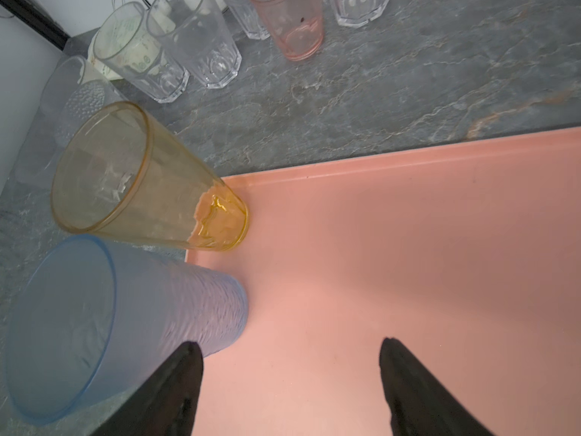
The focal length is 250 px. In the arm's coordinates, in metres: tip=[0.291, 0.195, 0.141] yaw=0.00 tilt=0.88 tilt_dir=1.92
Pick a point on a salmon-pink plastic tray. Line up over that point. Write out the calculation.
Salmon-pink plastic tray: pixel (483, 250)
Going straight down, the gripper lands at: (348, 326)
Offset right in the image: about 0.104 m
Offset up in the image: about 0.051 m
Image right, in the arm's axes = (cos(yaw), sin(yaw)) = (cos(0.00), sin(0.00)) = (1.000, 0.000)
Image up, in the arm's axes = (-sin(yaw), cos(yaw)) = (0.000, 1.000)
Move = offset right * image right + offset up * image up = 0.104 * (1.000, 0.000) + 0.051 * (0.000, 1.000) = (0.104, 0.051) m
Goal = tip + move = (0.291, 0.195) + (0.104, 0.051) = (0.395, 0.246) m
Length of the move = sqrt(0.104^2 + 0.051^2) = 0.116 m
Lined up before moving (within 0.02 m)? 0.116 >= 0.02, so no
